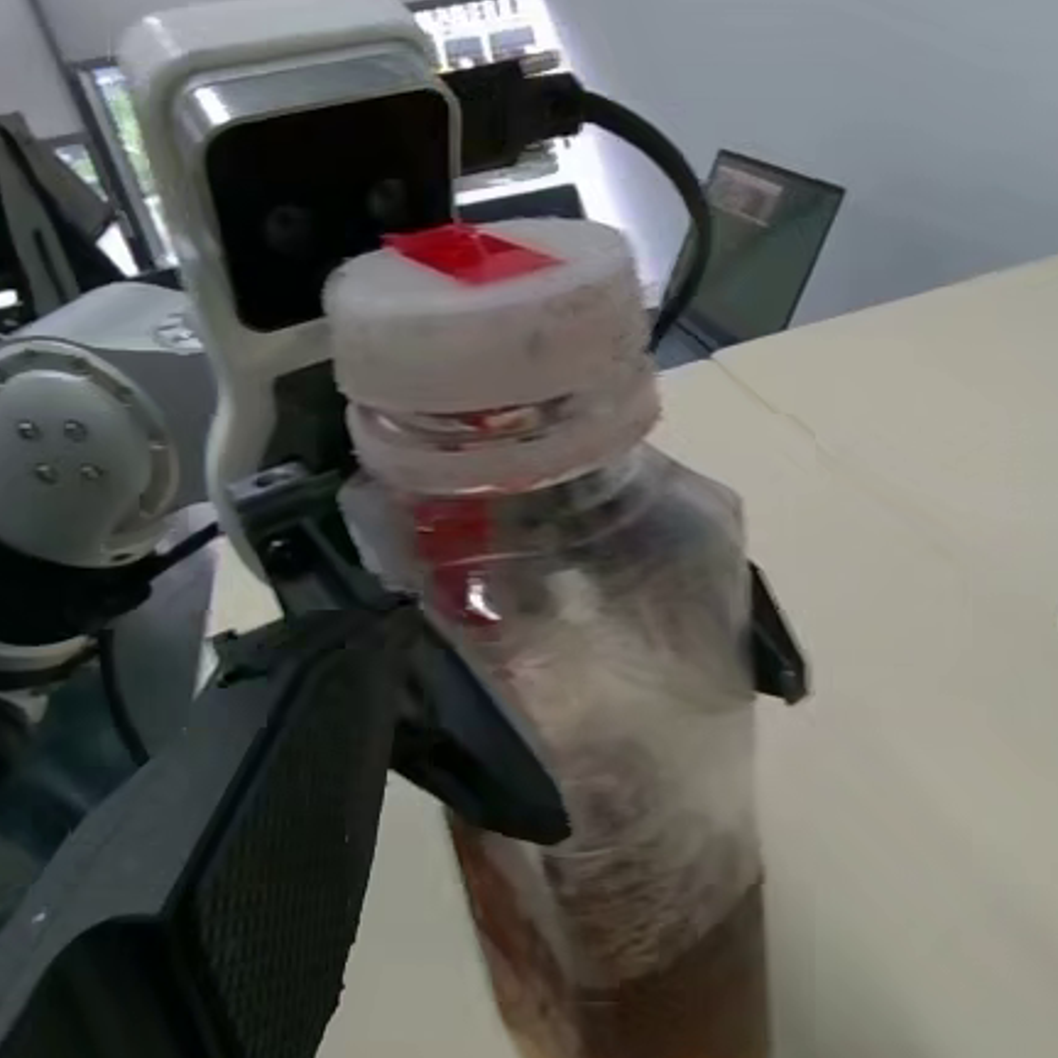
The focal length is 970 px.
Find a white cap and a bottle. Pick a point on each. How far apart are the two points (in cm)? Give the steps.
White cap: pixel (542, 348), depth ≈ 11.3 cm
Bottle: pixel (552, 537), depth ≈ 12.7 cm
Difference across the image ≈ 2.2 cm
Depth difference = 12.7 - 11.3 = 1.4 cm
Straight-line distance = √(difference across the image² + depth difference²) = √(2.2² + 1.4²) = 2.6 cm
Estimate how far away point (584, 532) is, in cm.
12.9
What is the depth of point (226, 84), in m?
0.144
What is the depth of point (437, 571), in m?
0.130
